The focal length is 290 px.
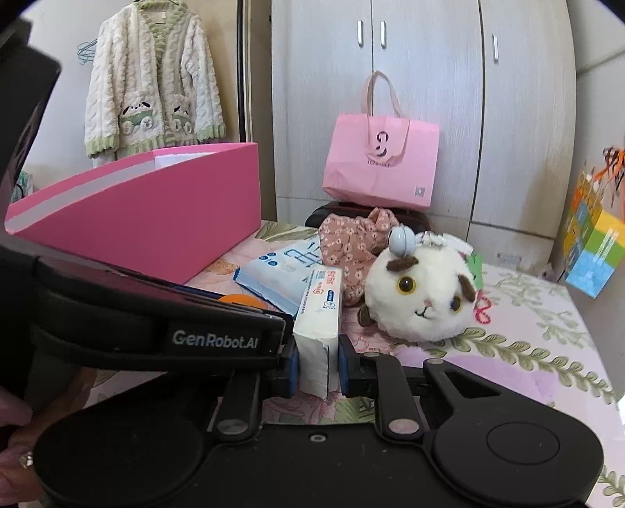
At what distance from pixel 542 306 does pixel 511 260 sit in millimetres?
801

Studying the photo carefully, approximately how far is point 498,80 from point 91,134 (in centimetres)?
128.4

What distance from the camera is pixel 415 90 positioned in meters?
0.722

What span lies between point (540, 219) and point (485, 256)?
9.93 inches

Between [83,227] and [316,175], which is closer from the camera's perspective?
[83,227]

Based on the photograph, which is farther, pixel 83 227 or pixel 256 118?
pixel 256 118

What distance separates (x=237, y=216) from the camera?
1.045 ft

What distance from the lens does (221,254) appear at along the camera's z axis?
11.93 inches

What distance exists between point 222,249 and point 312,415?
0.702ft

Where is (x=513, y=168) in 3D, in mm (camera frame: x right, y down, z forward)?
(624, -347, 727)

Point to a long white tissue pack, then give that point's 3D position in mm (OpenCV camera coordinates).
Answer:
(318, 309), at (1, 16, 143)

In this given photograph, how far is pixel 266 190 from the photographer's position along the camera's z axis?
1.263m

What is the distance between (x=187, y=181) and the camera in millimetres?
228

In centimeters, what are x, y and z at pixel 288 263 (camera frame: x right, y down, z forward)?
(-2.4, -1.1, 24.7)

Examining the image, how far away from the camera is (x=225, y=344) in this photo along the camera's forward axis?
80mm

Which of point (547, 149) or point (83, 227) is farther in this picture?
point (547, 149)

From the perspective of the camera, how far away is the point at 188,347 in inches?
2.68

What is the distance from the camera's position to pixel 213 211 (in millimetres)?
274
